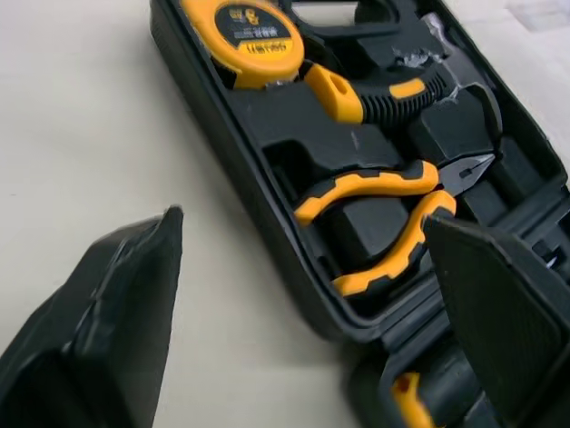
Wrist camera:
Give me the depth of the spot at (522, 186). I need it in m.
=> 0.22 m.
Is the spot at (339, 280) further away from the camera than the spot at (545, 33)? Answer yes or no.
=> No.
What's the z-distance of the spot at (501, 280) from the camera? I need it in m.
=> 0.07 m.
